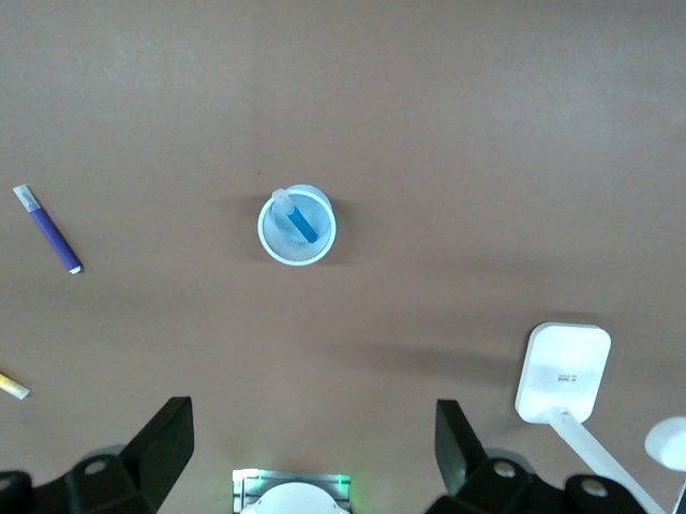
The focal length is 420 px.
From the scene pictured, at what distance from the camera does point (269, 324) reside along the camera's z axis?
24.34 inches

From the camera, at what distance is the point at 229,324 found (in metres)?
0.617

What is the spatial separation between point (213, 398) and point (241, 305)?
166 millimetres

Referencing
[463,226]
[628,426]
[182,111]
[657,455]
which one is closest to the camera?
[657,455]

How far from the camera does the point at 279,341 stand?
626 mm

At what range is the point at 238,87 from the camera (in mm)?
530

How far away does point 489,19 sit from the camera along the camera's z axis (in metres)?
0.514

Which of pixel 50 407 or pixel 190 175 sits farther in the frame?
pixel 50 407

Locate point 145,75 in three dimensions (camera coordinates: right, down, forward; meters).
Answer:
(-0.256, -0.234, 0.525)

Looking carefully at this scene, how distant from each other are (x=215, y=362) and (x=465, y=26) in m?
0.582

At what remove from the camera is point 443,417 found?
0.136 metres

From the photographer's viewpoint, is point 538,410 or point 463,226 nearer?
point 463,226

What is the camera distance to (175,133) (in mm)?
544

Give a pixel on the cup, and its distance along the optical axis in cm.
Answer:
[322,246], 50.5 cm

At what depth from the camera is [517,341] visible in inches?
24.89

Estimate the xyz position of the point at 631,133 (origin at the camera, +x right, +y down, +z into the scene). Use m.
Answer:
(0.386, -0.169, 0.553)

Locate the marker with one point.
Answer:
[299, 222]

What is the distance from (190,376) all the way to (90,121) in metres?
0.387

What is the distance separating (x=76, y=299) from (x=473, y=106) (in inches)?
24.45
